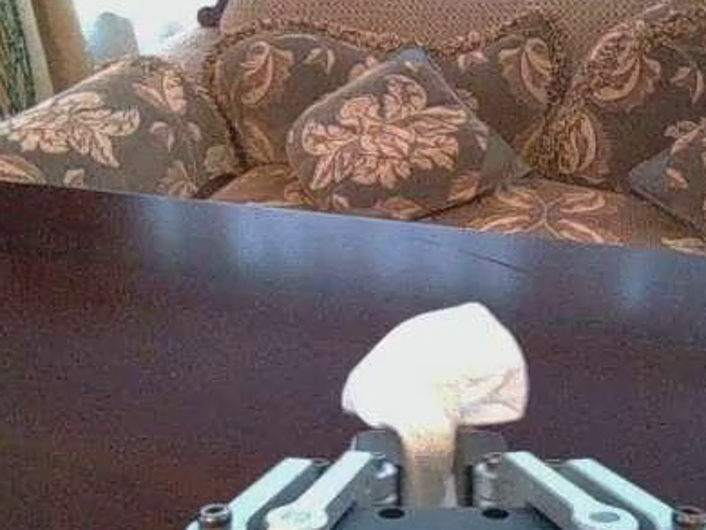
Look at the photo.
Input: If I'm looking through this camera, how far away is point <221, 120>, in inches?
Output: 57.4
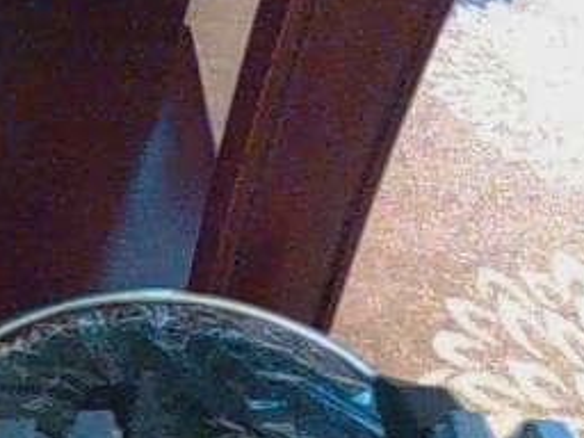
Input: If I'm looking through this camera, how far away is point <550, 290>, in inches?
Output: 32.0
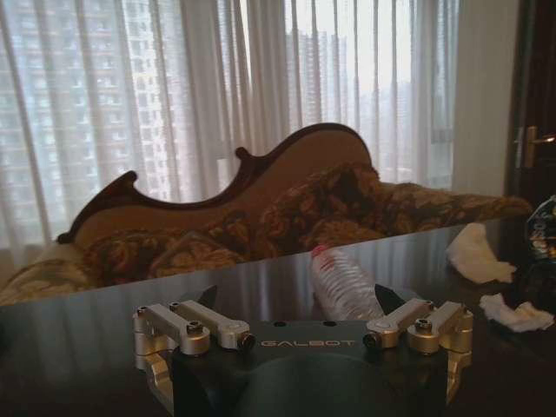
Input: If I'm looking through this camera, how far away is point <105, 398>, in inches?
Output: 10.3
